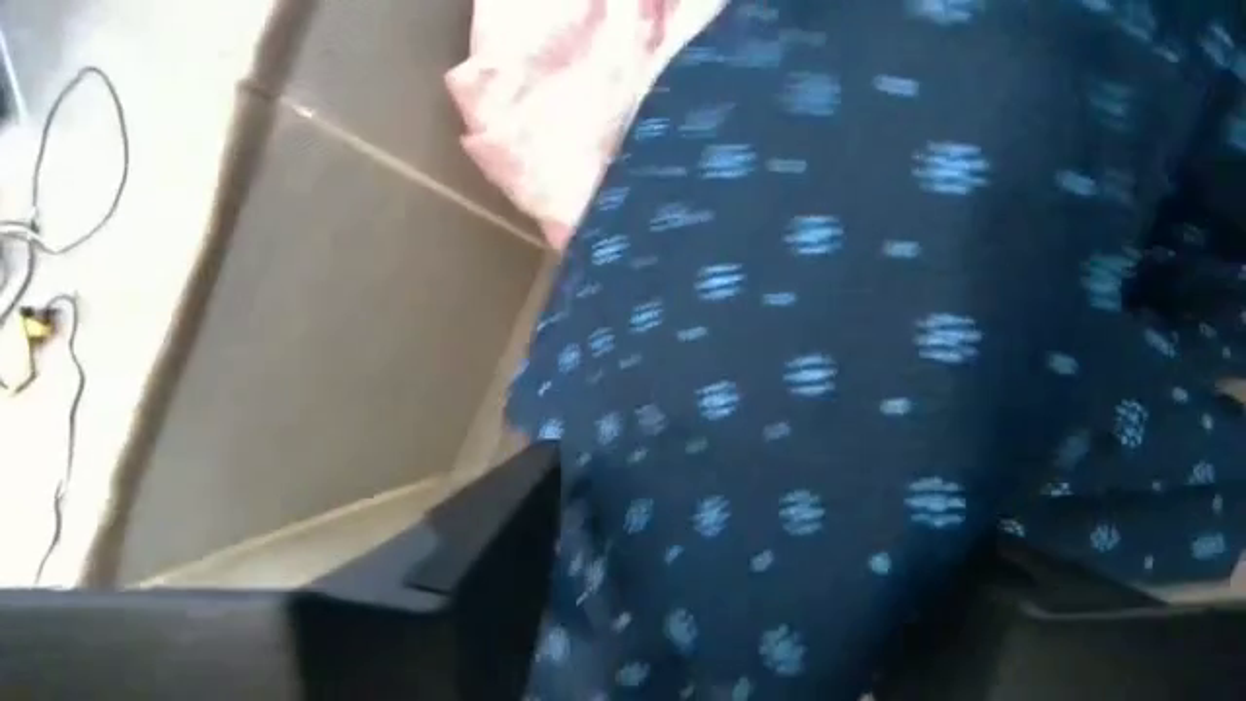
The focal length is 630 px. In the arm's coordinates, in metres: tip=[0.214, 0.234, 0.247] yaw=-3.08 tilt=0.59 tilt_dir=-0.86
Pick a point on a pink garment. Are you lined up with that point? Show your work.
Pink garment: pixel (551, 80)
Where the gripper would land: (687, 466)
Error right in the image: about -0.048 m
Error up in the image: about 0.101 m
Image right, in the arm's axes = (cos(yaw), sin(yaw)) = (cos(-3.08), sin(-3.08)) = (-0.998, -0.062)
Image up, in the arm's axes = (-sin(yaw), cos(yaw)) = (0.062, -0.998)
Move = error right * image right + error up * image up = -0.048 * (-0.998, -0.062) + 0.101 * (0.062, -0.998) = (0.054, -0.098) m
Goal = tip + move = (0.214, 0.234) + (0.054, -0.098) = (0.268, 0.136) m
Length of the move = sqrt(0.054^2 + (-0.098)^2) = 0.112 m
Lined up (within 0.02 m)? 0.112 >= 0.02, so no
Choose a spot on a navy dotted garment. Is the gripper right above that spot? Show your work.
Navy dotted garment: pixel (888, 333)
Where the gripper would land: (687, 466)
Error right in the image: about 0.033 m
Error up in the image: about 0.018 m
Image right, in the arm's axes = (cos(yaw), sin(yaw)) = (cos(-3.08), sin(-3.08)) = (-0.998, -0.062)
Image up, in the arm's axes = (-sin(yaw), cos(yaw)) = (0.062, -0.998)
Move = error right * image right + error up * image up = 0.033 * (-0.998, -0.062) + 0.018 * (0.062, -0.998) = (-0.032, -0.020) m
Goal = tip + move = (0.214, 0.234) + (-0.032, -0.020) = (0.182, 0.214) m
Length of the move = sqrt((-0.032)^2 + (-0.020)^2) = 0.038 m
Lined up (within 0.02 m)? 0.038 >= 0.02, so no
